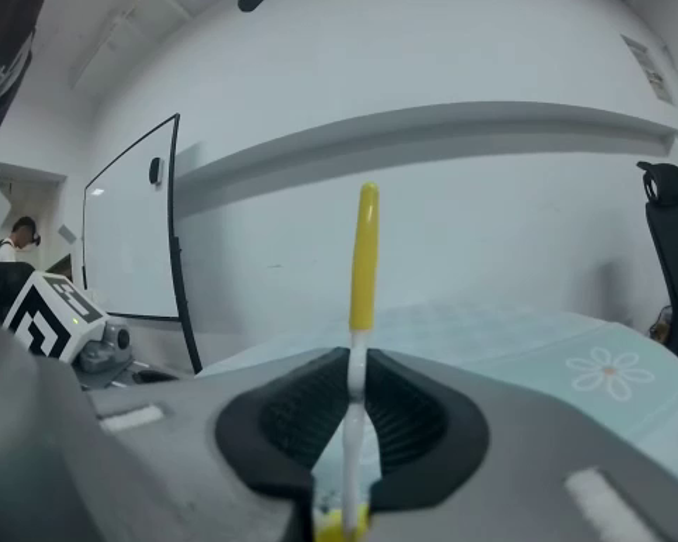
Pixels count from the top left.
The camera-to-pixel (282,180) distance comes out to 37.3 inches.
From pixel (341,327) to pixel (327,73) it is 41.0 inches.
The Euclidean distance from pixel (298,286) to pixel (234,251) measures 16.0 inches.
